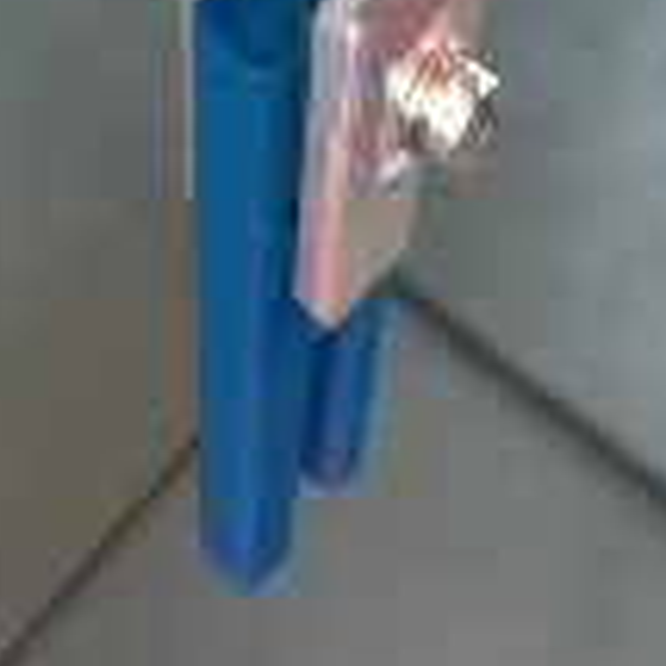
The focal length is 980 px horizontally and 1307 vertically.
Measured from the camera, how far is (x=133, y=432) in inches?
17.53

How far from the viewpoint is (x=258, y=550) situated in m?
0.186

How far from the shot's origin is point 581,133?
1.634 feet

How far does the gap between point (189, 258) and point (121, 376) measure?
0.057 metres

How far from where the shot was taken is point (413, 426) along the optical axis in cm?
49.3

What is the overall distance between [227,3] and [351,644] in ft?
1.078

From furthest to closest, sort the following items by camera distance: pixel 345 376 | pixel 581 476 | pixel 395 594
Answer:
pixel 581 476, pixel 395 594, pixel 345 376

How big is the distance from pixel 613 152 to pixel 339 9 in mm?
399

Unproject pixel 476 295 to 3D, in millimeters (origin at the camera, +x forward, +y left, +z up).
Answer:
(518, -73, 14)

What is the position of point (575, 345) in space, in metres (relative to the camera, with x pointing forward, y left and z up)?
(0.497, -0.119, -0.005)

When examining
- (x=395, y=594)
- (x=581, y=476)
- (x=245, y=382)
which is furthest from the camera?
(x=581, y=476)

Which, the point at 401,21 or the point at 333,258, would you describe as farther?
the point at 333,258

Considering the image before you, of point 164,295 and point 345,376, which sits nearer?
point 345,376

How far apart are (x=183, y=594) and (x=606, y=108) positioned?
26.9 cm

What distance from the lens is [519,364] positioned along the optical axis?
1.667 ft

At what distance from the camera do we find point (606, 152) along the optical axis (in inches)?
19.45

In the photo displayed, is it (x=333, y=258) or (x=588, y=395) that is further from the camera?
(x=588, y=395)

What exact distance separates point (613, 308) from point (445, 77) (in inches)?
15.57

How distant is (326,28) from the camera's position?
0.386 ft

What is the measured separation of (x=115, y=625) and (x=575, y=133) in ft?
0.935

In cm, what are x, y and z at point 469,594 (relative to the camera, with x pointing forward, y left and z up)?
(44.7, -6.1, -8.9)

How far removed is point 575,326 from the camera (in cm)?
49.7

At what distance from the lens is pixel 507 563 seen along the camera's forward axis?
18.03 inches
